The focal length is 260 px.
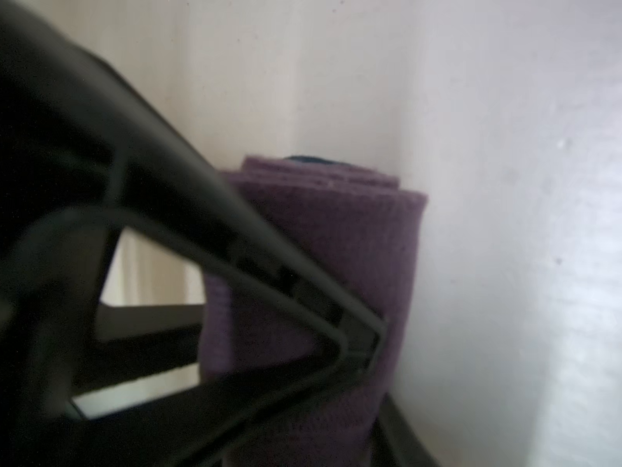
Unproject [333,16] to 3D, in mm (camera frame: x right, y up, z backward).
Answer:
(7, 68, -87)

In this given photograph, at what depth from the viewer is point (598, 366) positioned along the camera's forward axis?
0.066 m

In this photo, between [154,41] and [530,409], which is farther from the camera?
[154,41]

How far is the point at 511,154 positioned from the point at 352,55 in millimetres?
55

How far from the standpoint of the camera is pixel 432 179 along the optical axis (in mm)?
79

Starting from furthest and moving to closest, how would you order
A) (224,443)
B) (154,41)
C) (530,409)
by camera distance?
(154,41), (530,409), (224,443)

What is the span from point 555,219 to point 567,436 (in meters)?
0.053

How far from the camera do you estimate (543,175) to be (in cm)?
6.6

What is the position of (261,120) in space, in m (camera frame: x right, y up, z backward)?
(-0.021, 0.044, -0.107)

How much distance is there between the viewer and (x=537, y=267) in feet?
0.227

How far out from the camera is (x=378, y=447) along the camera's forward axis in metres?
0.064

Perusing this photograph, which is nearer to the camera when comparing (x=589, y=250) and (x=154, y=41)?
(x=589, y=250)

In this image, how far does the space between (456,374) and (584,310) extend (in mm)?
35

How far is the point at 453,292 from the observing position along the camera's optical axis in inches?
3.13

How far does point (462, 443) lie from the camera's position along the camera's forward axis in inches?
3.27

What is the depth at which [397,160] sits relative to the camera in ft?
0.271

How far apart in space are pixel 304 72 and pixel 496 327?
0.098 m
